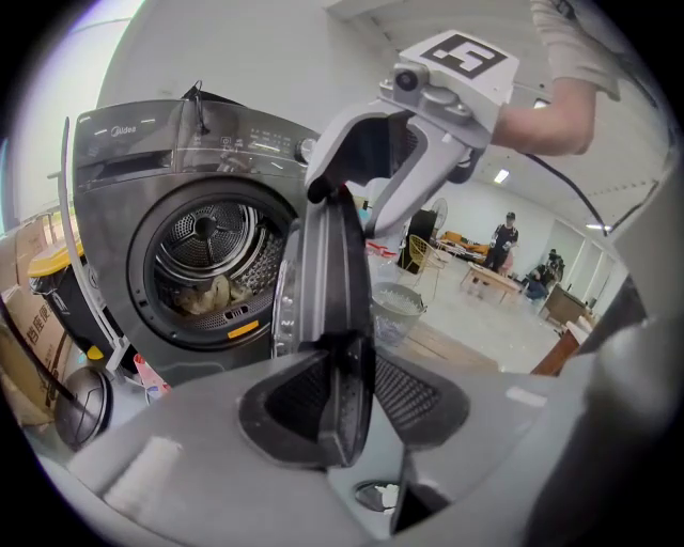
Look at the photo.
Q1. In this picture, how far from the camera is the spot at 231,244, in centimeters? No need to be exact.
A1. 70cm

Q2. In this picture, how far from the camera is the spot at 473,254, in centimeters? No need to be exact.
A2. 394cm

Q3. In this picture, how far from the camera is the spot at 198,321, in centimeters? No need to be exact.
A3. 35cm

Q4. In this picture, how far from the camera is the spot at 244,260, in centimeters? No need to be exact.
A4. 75cm

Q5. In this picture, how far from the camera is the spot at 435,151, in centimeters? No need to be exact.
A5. 9cm

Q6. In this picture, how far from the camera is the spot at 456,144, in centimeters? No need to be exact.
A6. 8cm

